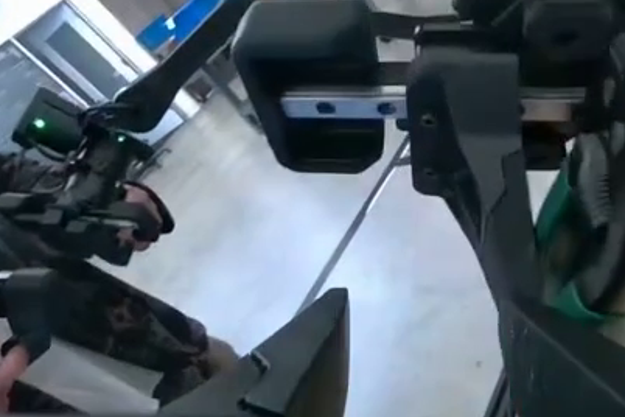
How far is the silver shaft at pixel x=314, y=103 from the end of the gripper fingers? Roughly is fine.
8cm

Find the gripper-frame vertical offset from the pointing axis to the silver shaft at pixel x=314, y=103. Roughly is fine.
up by 4cm

